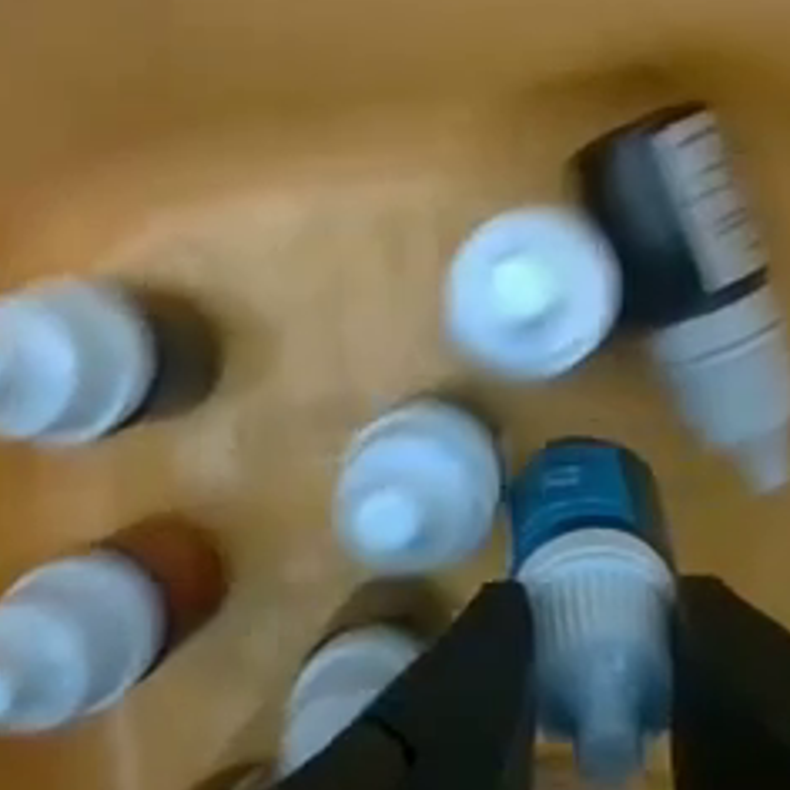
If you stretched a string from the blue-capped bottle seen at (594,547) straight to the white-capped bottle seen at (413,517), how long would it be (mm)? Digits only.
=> 19
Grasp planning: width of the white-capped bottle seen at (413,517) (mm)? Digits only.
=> 17
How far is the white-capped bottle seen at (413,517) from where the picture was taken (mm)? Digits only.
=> 111
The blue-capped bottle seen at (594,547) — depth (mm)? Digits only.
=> 104
